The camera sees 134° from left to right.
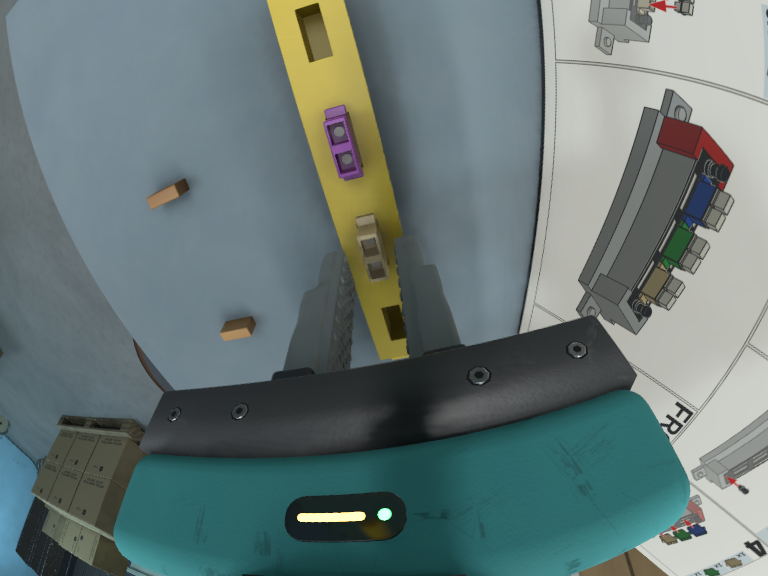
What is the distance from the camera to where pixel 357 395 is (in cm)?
6.1

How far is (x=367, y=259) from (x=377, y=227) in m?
0.017

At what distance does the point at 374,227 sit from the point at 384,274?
0.024 m

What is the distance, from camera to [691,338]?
111 mm

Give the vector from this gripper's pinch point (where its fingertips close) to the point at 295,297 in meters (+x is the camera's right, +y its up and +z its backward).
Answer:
(-0.053, -0.018, -0.059)

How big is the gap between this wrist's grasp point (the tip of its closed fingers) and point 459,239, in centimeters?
6.6

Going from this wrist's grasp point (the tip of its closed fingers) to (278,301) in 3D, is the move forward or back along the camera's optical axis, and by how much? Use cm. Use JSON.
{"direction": "forward", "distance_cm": 6.0}

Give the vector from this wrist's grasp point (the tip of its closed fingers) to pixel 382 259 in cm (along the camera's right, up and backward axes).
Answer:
(0.4, 0.2, -0.3)

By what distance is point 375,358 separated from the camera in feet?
0.802

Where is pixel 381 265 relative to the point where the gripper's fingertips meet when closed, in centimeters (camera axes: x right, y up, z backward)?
(0.3, -0.1, -1.5)

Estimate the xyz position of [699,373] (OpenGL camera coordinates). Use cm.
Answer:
(16.1, -4.4, -10.9)

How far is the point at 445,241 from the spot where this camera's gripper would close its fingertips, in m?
0.060

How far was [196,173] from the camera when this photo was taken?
0.160 metres

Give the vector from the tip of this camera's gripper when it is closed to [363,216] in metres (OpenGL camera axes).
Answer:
(-0.005, 0.023, -0.004)

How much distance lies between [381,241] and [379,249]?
15mm

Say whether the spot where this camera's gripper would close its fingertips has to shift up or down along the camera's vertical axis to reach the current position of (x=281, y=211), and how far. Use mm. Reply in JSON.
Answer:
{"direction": "up", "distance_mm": 32}

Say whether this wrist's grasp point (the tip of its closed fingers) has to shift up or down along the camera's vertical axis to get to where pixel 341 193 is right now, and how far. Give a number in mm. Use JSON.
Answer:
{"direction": "up", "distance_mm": 33}

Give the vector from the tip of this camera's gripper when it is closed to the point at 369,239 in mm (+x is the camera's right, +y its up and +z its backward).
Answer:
(-2, 11, -5)

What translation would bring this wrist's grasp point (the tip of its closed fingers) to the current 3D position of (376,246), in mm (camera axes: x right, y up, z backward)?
(1, 8, -9)

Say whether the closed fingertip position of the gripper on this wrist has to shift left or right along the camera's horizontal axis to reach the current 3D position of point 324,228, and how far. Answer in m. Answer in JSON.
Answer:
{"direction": "left", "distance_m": 0.029}
